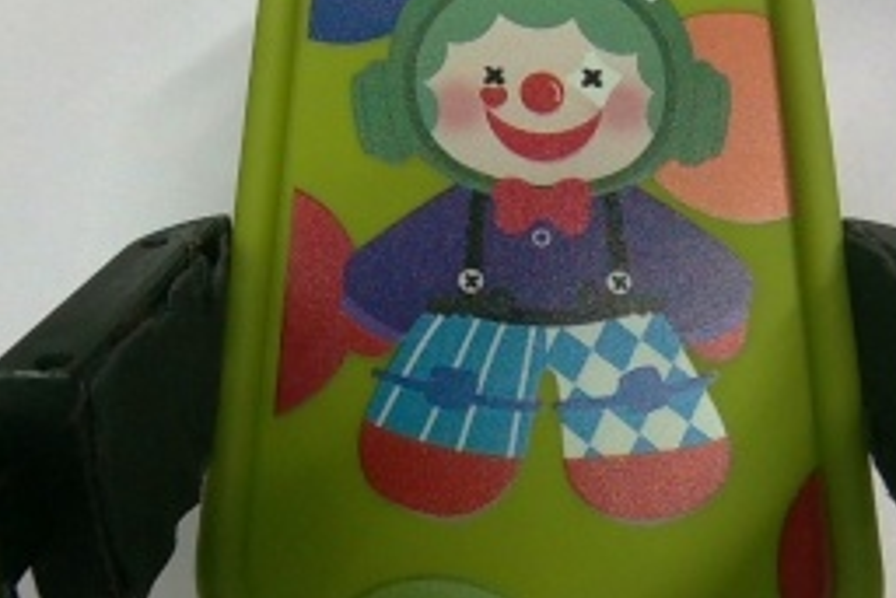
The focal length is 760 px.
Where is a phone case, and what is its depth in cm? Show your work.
Position in the image: (537, 459)
Endpoints: (236, 237), (838, 237)
Size in pixels = 838 − 236 = 602 px
Physical size ≈ 6.7 cm
Distance = focal length × physical size / size in pixels = 760 × 6.7 / 602 = 8.5 cm
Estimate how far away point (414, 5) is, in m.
0.094
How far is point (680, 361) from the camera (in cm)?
8.1
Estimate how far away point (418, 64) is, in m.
0.091
